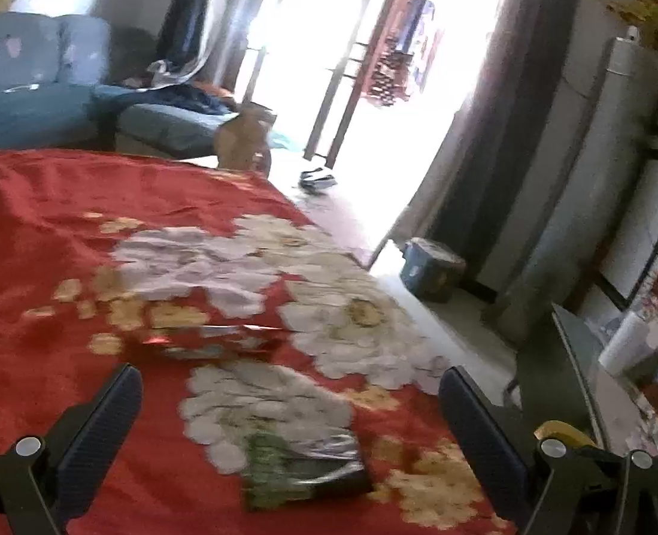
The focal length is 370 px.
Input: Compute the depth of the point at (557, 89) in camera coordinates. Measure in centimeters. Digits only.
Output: 157.3
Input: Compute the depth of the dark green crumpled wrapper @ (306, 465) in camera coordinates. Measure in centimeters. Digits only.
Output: 17.9
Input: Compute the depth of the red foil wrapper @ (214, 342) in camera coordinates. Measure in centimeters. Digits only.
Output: 24.0
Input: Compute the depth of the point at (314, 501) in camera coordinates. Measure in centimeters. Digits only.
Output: 17.1
